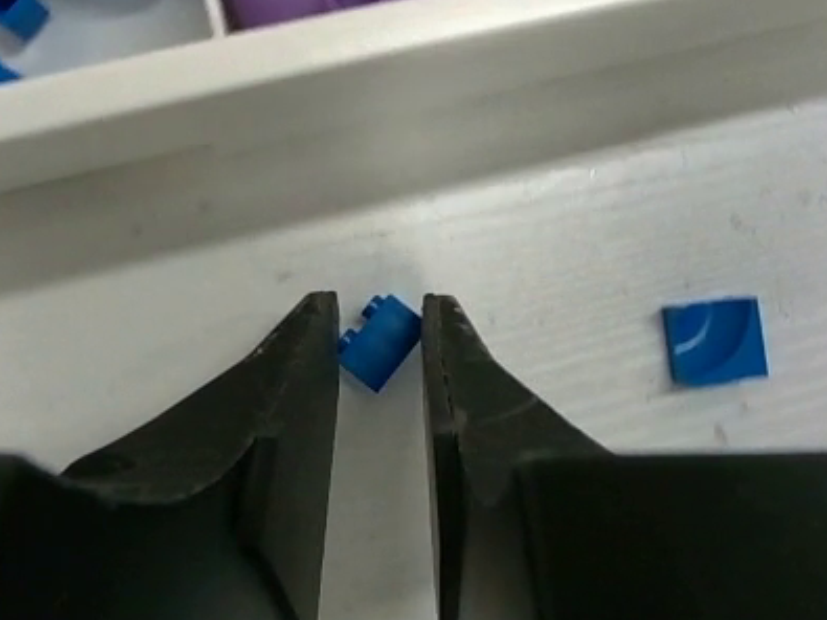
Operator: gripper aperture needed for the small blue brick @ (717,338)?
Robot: 1.8 centimeters
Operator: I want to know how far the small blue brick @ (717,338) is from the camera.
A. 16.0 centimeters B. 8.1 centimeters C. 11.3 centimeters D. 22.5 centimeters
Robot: A
